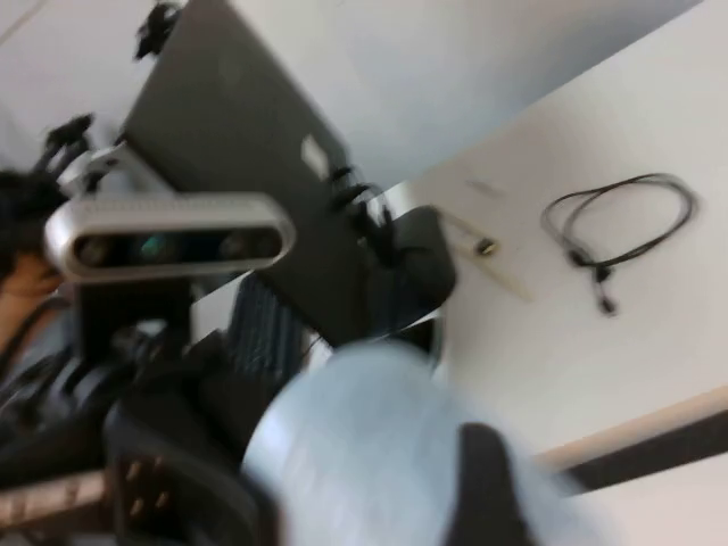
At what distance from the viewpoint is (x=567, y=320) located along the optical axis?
2.292 ft

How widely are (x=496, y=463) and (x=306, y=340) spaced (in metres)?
0.836

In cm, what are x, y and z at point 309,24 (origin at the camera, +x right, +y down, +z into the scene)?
(-7.7, -39.4, 103.7)

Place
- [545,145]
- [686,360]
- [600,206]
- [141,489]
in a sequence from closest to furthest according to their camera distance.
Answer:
1. [141,489]
2. [686,360]
3. [600,206]
4. [545,145]

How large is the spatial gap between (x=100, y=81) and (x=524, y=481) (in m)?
1.162

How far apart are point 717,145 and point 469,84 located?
445 millimetres

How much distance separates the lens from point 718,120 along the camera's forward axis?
29.51 inches

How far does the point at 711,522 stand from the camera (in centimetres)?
50.4

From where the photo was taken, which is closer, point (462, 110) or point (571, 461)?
point (571, 461)

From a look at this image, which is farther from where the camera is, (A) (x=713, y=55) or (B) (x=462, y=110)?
(B) (x=462, y=110)

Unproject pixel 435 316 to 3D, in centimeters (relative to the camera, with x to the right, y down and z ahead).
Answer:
(8.6, 3.4, 80.7)

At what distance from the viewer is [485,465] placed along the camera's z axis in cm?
9.7

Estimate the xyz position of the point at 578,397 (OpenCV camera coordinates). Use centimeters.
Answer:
(19.7, 10.0, 63.1)

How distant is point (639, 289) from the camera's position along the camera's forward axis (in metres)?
0.668

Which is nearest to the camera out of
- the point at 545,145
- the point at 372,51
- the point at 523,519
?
the point at 523,519

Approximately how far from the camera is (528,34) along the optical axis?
1034 millimetres

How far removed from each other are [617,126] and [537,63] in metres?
0.264

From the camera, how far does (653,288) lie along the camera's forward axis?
2.165 ft

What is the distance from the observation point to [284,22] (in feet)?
3.397

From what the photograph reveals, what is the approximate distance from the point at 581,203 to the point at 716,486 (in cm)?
37.1

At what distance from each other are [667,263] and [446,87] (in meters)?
0.538

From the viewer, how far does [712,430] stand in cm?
54.5

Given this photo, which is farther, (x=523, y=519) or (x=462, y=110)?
(x=462, y=110)
